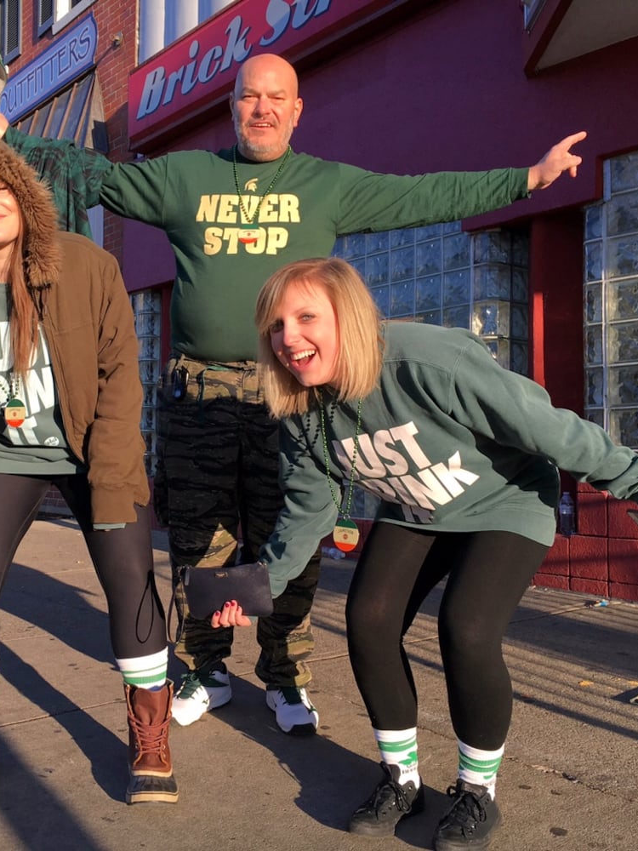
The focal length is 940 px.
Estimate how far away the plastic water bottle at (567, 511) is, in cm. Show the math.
Edge pixels: (567, 491), (568, 535)
Actual span ≈ 26.6 cm
Span in the image = √((568 - 567)² + (535 - 491)²) = 44 px
Depth = focal length · actual span / span in the image = 940 · 26.6 / 44 = 568.3 cm
